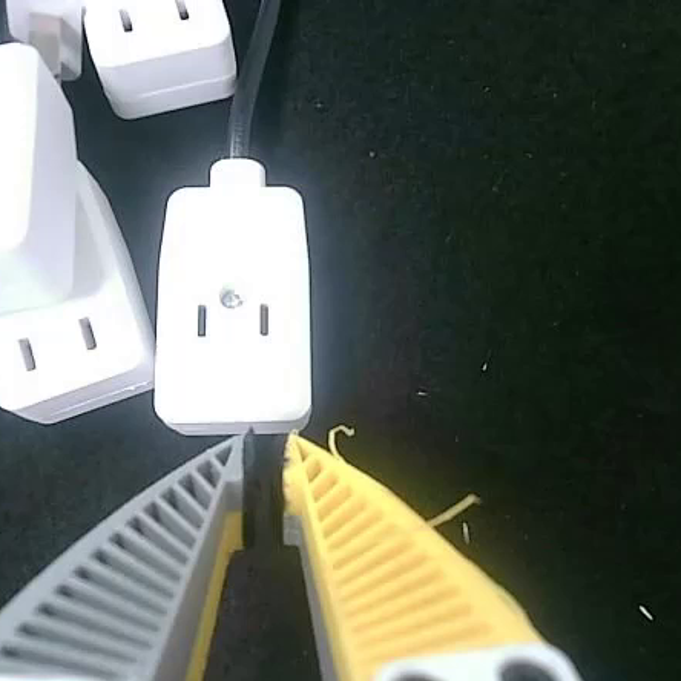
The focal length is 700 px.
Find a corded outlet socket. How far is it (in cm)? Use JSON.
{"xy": [232, 313], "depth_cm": 13.7}
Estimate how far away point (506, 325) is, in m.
0.161
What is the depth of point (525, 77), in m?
0.179
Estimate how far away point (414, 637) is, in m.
0.084
